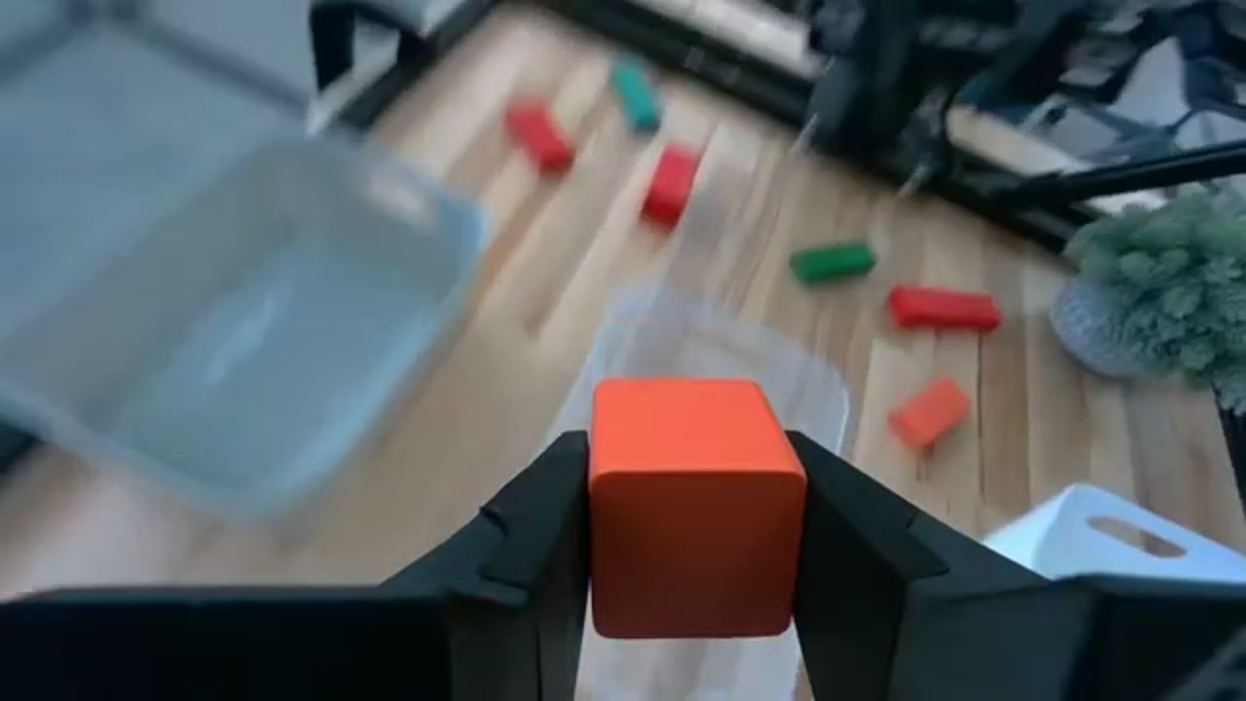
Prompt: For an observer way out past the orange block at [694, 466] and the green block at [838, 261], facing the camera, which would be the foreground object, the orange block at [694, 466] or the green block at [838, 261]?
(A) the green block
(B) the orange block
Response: A

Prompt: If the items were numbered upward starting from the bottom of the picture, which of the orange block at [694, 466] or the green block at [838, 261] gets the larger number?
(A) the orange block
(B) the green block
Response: B

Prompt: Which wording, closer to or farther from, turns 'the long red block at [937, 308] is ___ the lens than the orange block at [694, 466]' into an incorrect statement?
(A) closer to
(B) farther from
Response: A

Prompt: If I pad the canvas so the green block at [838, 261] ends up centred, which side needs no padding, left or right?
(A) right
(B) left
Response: B

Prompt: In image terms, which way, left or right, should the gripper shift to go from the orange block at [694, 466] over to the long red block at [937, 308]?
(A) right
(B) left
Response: A

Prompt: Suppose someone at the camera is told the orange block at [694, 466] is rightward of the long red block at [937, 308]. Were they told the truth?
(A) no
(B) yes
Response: A

